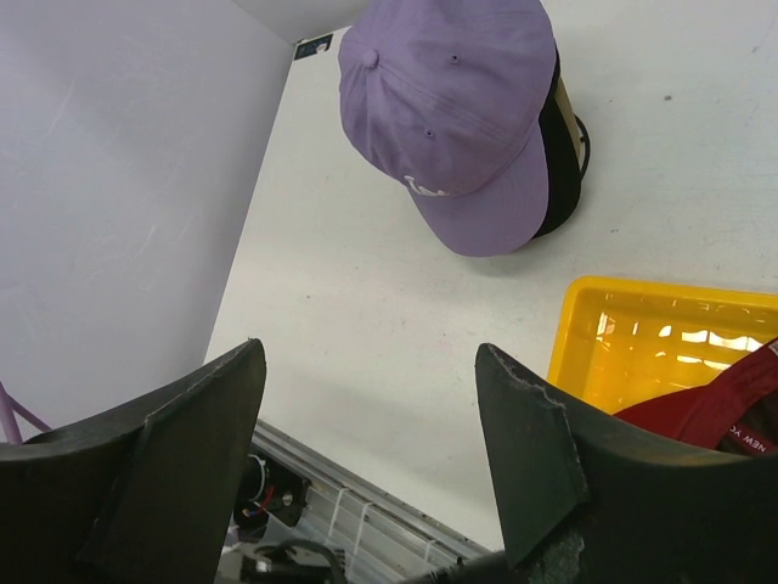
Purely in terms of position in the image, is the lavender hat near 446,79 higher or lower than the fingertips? higher
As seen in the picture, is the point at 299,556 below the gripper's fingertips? yes
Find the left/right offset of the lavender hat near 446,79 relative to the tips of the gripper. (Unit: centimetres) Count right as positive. +4.8
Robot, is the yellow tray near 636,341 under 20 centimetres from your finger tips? no
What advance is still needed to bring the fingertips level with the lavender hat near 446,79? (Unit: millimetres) 272
